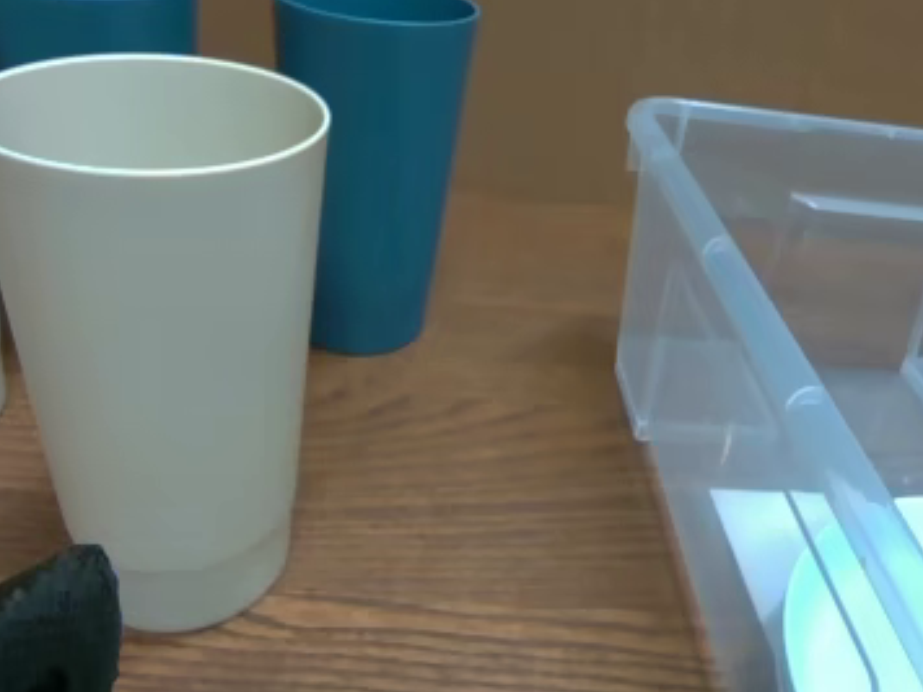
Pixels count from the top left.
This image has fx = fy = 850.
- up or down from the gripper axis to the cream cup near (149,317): down
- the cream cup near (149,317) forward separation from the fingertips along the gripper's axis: 112 millimeters
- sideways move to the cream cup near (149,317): 95 millimeters to the left
